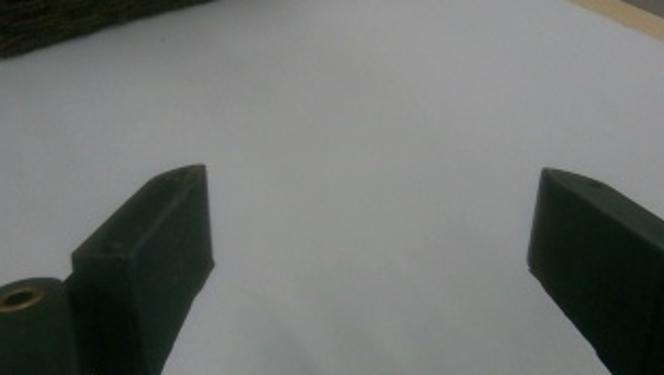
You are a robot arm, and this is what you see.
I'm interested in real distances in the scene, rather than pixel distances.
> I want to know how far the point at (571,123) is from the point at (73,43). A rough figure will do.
Approximately 352 mm.
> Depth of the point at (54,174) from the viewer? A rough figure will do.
Approximately 246 mm.
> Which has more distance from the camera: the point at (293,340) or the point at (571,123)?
The point at (571,123).
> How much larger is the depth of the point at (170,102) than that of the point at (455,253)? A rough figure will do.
Approximately 66 mm.
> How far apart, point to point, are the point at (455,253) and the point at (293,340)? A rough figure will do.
Approximately 87 mm.
